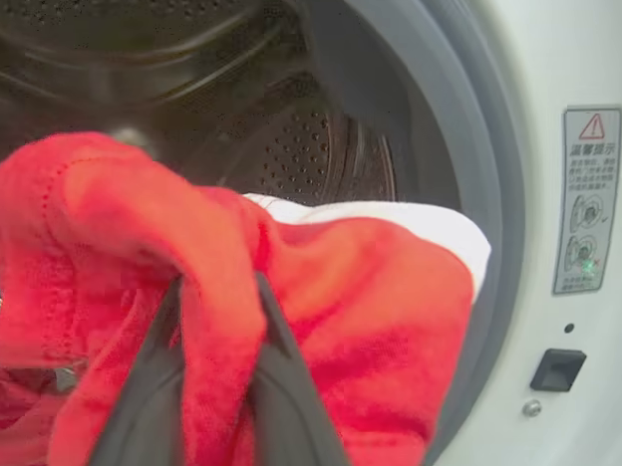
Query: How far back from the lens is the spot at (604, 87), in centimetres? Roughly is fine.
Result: It's about 20 centimetres away.
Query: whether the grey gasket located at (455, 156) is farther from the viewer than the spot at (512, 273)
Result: Nope
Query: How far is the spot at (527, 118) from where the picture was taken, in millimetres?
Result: I'd say 195 millimetres.
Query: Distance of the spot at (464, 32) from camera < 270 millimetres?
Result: Yep
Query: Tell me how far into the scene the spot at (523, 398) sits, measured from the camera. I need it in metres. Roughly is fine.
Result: 0.26 metres from the camera.
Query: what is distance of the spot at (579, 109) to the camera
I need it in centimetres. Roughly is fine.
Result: It's about 20 centimetres away.
